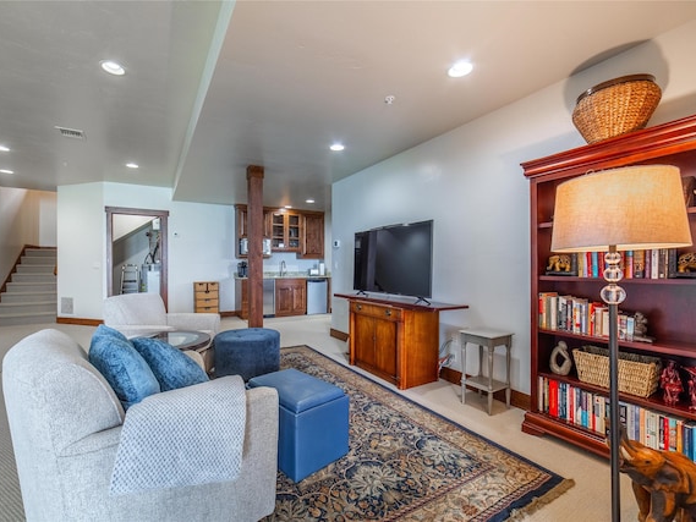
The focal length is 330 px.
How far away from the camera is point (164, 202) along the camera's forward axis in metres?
6.36

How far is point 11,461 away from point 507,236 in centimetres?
376

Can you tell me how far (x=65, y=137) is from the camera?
3770 millimetres

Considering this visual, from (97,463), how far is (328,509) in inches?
40.1

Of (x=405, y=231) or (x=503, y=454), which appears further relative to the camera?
(x=405, y=231)

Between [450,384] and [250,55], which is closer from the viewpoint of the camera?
[250,55]

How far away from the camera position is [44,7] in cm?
183

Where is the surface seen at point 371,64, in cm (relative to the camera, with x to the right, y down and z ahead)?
(14, -126, 212)

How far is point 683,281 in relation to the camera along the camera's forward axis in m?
1.75

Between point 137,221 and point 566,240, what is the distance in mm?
9171

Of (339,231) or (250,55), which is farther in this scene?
(339,231)

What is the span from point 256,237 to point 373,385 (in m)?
2.24

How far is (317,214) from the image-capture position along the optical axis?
7.77 m

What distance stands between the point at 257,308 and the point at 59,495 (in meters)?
3.06

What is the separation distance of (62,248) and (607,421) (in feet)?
26.3

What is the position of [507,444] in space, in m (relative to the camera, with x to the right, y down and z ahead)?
(1.01, 1.18, 2.17)

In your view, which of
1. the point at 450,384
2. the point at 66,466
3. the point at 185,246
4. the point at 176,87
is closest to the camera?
the point at 66,466

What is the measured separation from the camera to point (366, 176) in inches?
177

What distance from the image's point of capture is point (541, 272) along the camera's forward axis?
235cm

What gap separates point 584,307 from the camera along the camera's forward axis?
2156 millimetres

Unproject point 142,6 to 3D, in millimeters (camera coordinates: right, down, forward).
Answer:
(-1178, -1456, 1844)

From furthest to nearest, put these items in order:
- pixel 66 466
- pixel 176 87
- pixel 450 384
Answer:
pixel 450 384 > pixel 176 87 > pixel 66 466

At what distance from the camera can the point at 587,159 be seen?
2027 mm
